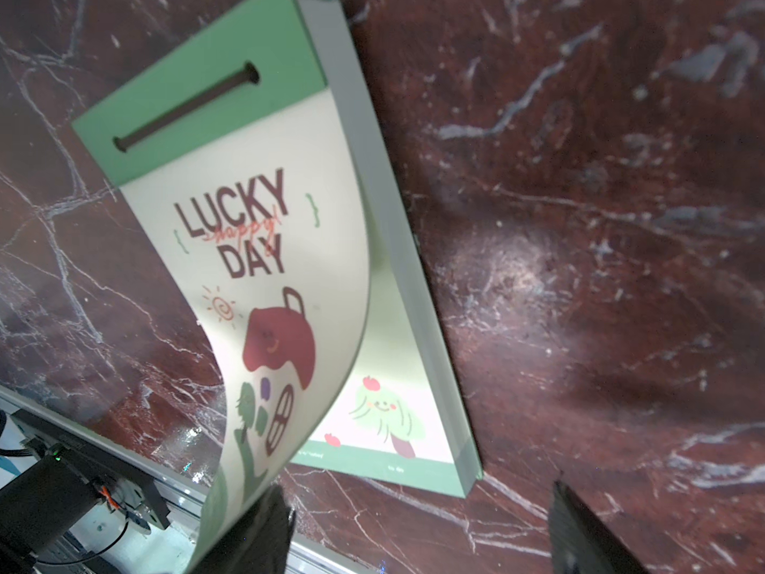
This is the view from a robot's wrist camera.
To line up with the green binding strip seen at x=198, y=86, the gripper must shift left.
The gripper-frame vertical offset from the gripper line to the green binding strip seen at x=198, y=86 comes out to 9.1 centimetres up.
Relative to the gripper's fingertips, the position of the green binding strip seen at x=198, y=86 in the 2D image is higher.
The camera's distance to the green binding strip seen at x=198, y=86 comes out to 8.6 centimetres.
